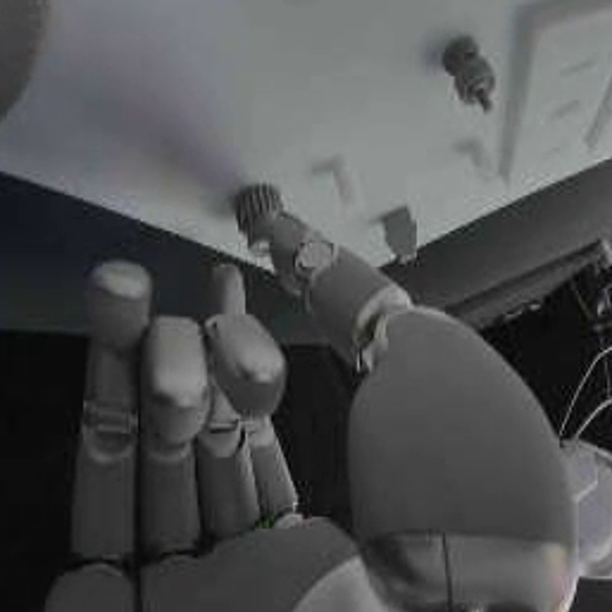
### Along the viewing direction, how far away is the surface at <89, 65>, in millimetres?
65

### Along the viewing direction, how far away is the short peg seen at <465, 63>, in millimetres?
90

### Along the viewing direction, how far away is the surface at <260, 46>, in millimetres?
81

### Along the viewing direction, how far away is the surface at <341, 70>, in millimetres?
96

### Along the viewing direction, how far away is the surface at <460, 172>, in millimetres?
171

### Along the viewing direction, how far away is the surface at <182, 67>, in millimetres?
78

